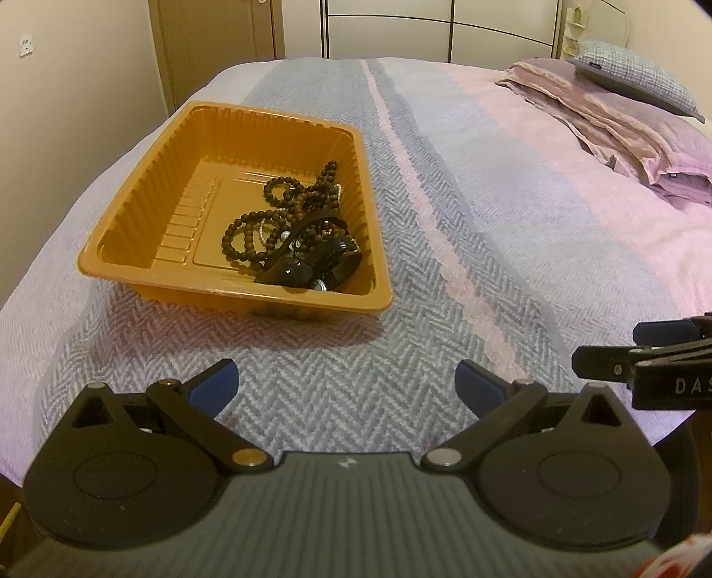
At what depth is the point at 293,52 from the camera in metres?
1.829

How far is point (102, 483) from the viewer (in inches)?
1.63

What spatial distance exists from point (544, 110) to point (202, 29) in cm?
214.4

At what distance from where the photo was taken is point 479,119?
0.617m

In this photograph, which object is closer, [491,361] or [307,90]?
[491,361]

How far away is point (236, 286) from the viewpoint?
0.188 m

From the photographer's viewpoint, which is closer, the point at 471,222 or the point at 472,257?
the point at 472,257

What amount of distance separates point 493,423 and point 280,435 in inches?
4.52

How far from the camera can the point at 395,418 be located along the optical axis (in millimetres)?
167

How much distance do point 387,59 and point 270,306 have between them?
1.346 metres

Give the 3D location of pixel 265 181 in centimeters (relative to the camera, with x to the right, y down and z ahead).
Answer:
(-9.4, -11.7, 35.4)

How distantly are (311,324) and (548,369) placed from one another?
0.166 metres

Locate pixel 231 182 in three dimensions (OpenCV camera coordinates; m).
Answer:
(-0.128, -0.111, 0.333)

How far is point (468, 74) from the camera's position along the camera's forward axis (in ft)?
3.379

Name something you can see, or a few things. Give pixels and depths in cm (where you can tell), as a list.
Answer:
- checked pillow (637, 71)
- orange plastic tray (134, 231): 21.0 cm

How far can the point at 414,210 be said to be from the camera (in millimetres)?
348

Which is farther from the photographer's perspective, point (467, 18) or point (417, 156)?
point (467, 18)

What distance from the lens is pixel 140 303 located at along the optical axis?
21.3cm
